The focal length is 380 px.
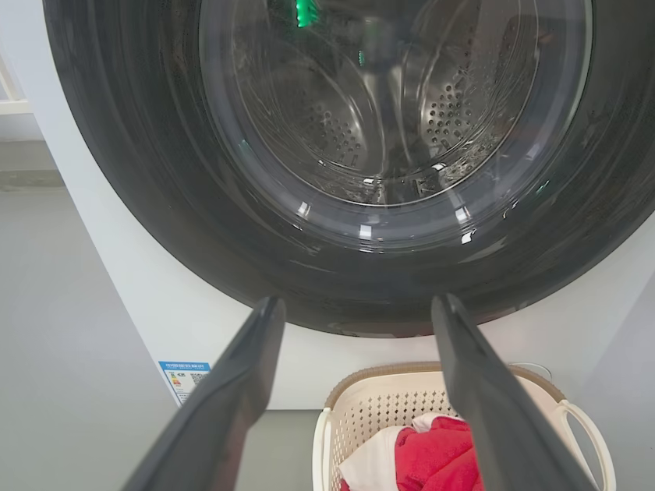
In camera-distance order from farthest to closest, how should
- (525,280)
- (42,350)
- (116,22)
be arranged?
(42,350) > (525,280) > (116,22)

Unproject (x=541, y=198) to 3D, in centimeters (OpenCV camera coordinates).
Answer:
(20.8, -4.7, 35.5)

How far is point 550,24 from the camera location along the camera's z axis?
0.288 m

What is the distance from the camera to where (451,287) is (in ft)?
1.275

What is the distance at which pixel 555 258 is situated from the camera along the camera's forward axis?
1.178 feet

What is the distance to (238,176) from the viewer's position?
0.362m

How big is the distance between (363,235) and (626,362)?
2.115 ft

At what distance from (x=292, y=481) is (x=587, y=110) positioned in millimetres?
538

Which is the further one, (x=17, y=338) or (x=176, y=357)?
(x=17, y=338)

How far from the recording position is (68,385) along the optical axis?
599mm

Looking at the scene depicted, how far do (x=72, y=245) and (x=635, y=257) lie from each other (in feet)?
3.366

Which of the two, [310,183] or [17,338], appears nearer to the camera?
[310,183]

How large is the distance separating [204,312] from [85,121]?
0.215 metres

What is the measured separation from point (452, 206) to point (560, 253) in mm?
116

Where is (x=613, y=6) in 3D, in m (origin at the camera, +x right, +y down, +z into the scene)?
(0.207, -0.175, 0.260)

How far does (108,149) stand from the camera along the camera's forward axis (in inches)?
11.88

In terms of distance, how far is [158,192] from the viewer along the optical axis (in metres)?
0.332

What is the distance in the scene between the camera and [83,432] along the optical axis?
538 millimetres

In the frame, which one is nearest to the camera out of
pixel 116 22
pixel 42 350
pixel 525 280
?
pixel 116 22

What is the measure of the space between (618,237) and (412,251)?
193 mm

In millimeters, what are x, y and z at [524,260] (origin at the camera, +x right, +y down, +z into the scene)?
(201, 15, 372)

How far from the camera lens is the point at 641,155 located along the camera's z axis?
0.972 ft
